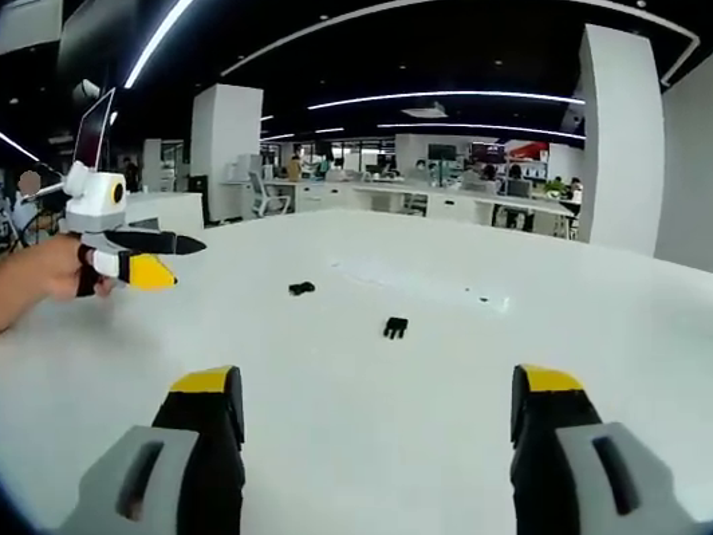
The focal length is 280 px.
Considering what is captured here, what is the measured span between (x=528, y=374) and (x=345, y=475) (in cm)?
10.5

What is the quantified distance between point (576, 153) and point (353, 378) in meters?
5.546

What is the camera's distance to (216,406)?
0.249 ft

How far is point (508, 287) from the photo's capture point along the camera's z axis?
356 mm

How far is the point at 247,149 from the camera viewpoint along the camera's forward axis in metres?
4.581

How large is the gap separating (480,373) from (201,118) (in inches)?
225.19

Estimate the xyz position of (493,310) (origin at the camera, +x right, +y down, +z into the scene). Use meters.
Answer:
(0.157, 0.052, 0.293)

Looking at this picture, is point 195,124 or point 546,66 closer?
point 546,66

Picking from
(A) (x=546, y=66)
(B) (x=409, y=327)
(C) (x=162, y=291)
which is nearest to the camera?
(B) (x=409, y=327)

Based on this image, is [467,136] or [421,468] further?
[467,136]

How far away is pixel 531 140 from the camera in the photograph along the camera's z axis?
394.1cm

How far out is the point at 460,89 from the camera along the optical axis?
3598mm

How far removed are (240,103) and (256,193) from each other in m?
2.315

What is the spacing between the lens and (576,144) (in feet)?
11.598

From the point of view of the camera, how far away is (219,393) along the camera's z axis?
0.082 m

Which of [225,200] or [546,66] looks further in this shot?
[225,200]

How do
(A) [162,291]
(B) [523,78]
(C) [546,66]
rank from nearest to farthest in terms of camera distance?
1. (A) [162,291]
2. (C) [546,66]
3. (B) [523,78]

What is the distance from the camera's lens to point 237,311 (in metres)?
0.289

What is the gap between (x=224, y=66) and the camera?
3.209 meters

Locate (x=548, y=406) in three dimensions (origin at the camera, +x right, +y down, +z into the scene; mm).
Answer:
(60, 46, 66)

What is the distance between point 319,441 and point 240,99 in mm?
5587

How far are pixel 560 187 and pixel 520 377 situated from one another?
449.2 centimetres

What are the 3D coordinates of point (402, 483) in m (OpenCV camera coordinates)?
(0.021, 0.113, 0.112)
